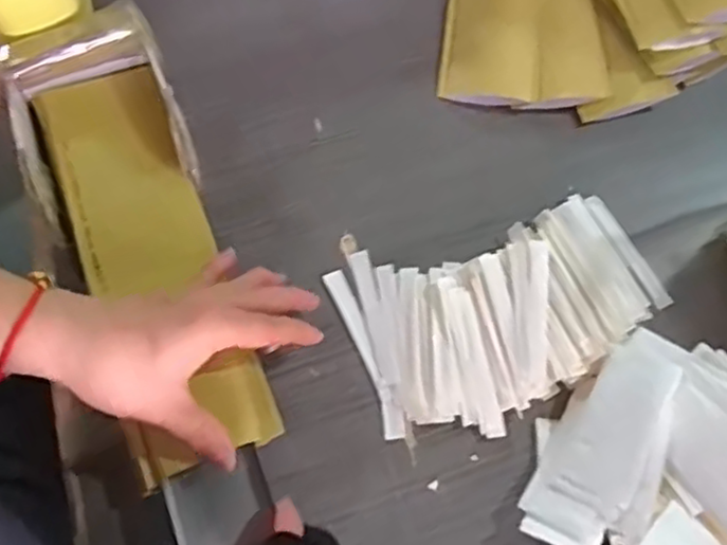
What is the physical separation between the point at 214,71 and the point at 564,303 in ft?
1.017

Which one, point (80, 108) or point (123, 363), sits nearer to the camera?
point (123, 363)

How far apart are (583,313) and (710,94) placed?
22.4 centimetres

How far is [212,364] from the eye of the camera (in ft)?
1.456

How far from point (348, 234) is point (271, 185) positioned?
0.222 feet

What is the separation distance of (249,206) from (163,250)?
69mm

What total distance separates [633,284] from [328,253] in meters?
0.215

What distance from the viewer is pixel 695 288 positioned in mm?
503

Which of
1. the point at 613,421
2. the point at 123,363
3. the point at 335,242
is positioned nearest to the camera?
the point at 123,363

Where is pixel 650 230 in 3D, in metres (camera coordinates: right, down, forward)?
(0.212, -0.034, 0.514)

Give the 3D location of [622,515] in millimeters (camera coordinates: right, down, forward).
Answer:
(146, 131, 420)

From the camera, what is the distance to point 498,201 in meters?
0.510

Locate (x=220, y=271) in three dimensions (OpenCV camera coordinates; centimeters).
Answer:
(-9.3, -0.4, 46.5)

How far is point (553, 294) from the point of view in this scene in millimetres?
470

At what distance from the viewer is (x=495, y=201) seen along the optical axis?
510 mm

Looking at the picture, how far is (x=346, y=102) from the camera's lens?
0.535 m

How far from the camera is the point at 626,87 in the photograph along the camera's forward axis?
519mm

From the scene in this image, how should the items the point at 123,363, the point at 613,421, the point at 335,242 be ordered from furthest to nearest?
the point at 335,242 → the point at 613,421 → the point at 123,363

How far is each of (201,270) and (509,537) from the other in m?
0.251

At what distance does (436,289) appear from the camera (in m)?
0.484

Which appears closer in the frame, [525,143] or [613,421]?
[613,421]

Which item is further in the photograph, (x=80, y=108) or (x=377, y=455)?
(x=80, y=108)

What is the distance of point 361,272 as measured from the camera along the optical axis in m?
0.496
